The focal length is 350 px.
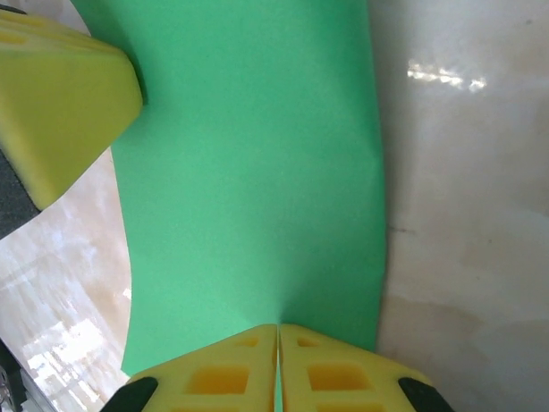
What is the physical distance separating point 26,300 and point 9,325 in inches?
2.99

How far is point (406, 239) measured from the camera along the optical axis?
0.214ft

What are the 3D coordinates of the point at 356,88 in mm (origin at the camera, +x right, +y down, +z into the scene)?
(14, -21, 62)

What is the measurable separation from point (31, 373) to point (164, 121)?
0.296 metres

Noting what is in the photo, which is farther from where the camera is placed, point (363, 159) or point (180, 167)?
point (180, 167)

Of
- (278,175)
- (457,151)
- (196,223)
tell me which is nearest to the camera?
(457,151)

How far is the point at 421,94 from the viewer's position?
0.187 ft

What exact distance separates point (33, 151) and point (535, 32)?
85mm

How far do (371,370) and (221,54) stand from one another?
72mm

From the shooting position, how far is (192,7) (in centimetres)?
7.7

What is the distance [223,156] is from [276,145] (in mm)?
17

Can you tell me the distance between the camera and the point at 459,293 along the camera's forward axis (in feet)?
0.204

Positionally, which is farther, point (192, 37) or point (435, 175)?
point (192, 37)

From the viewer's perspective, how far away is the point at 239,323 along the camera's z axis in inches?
4.01

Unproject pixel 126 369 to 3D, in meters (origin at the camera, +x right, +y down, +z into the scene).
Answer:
(-0.068, 0.075, 0.161)

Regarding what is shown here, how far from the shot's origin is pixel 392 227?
0.066 meters

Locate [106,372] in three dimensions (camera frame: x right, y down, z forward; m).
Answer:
(-0.086, 0.085, 0.179)

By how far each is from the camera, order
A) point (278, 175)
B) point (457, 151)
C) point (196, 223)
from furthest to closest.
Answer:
point (196, 223) → point (278, 175) → point (457, 151)

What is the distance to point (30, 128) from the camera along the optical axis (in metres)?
0.066

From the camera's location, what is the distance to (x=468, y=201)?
0.057m

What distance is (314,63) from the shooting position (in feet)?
0.212

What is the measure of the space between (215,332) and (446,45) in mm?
97
